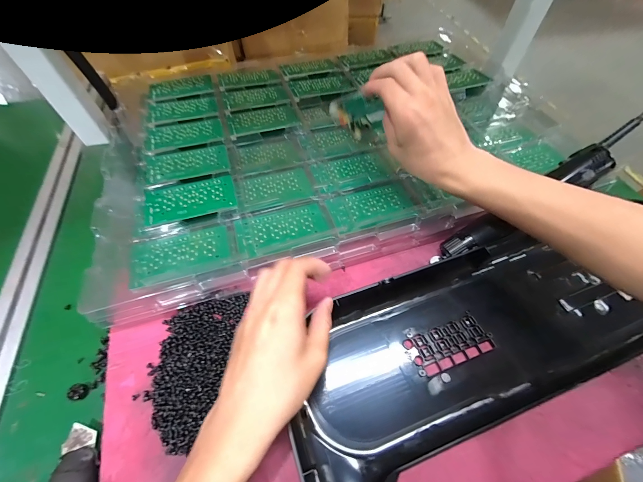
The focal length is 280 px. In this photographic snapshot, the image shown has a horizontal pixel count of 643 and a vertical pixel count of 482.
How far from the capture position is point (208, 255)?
32.1cm

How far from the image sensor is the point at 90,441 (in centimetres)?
24.9

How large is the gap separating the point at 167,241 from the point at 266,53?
51.22 inches

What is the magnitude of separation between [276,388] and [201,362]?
117mm

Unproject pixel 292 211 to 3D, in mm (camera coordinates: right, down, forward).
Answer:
(-37, -37, 359)

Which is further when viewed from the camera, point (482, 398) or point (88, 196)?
point (88, 196)

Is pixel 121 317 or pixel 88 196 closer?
pixel 121 317

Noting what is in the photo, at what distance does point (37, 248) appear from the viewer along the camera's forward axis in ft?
1.194

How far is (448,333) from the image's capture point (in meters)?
0.295

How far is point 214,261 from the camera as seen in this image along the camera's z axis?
0.316 meters

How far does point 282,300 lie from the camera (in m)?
0.209

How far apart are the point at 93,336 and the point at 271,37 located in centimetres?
139.3

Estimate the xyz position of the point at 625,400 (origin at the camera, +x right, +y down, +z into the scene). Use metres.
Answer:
(0.282, 0.148, 0.265)

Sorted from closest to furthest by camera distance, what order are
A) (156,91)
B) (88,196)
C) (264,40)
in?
(88,196) < (156,91) < (264,40)

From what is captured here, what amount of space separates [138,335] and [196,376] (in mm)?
83

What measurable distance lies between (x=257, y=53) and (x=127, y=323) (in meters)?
1.383

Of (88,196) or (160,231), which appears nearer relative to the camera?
(160,231)

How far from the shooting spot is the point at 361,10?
1.868 meters

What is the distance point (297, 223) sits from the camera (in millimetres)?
349

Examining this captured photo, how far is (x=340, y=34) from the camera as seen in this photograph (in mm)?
1301

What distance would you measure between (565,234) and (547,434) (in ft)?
0.580

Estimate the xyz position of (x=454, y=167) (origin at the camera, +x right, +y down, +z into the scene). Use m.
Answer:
(0.129, -0.072, 0.277)

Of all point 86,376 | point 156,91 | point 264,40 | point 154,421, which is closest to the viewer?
point 154,421
